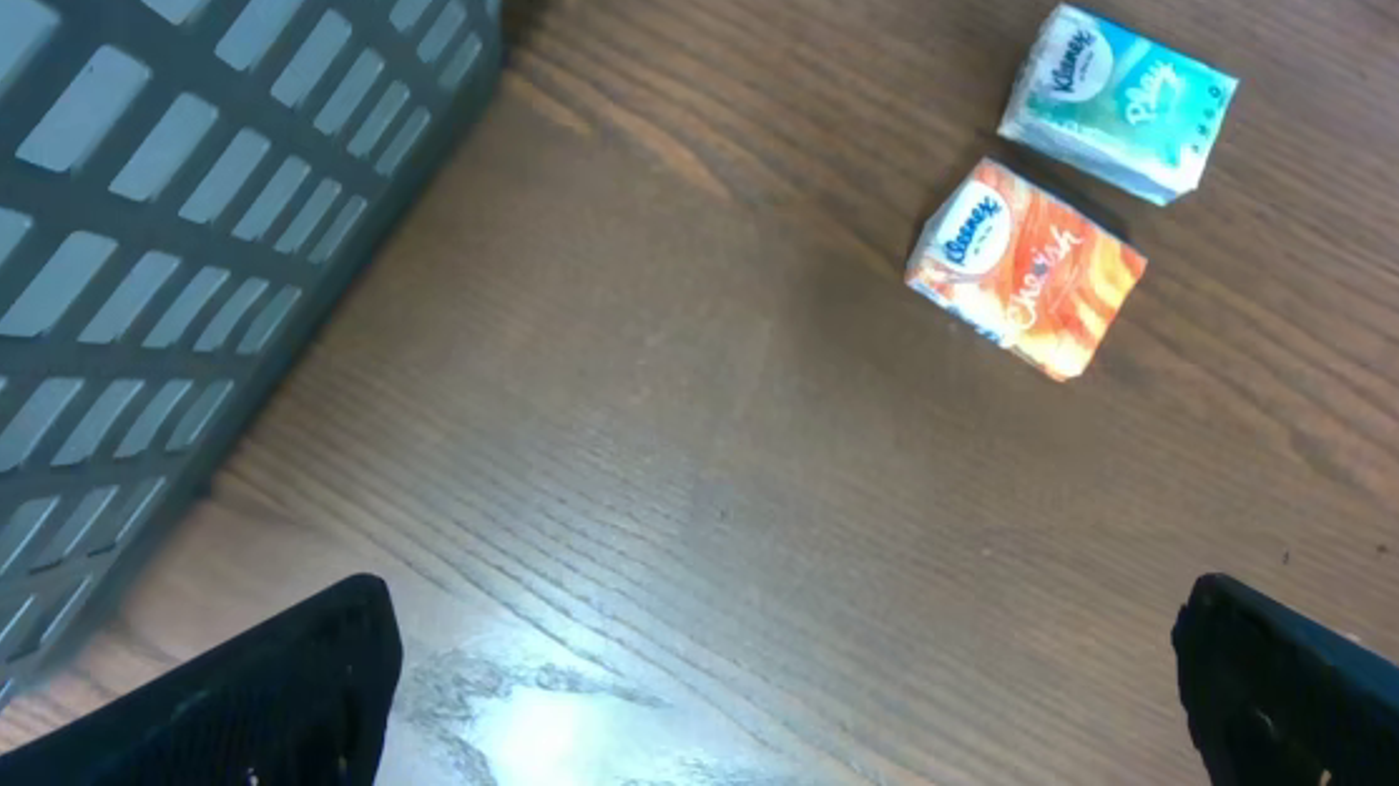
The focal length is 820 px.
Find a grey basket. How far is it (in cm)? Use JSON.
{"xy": [234, 33], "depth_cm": 17.7}
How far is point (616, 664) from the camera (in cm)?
30.4
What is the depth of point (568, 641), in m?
0.30
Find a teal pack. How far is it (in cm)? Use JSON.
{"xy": [1116, 106], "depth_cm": 30.6}
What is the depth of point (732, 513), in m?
0.31
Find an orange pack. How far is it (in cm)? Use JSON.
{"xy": [1015, 262], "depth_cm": 29.9}
